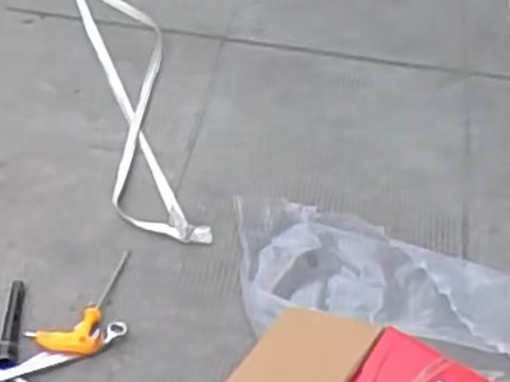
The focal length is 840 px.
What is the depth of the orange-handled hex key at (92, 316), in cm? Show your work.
Edges: (25, 336), (130, 252)
Physical size ≈ 16.5 cm
Apparent size = √((130 - 25)² + (336 - 252)²) = 134 px
Distance = focal length × physical size / apparent size = 840 × 16.5 / 134 = 103.4 cm
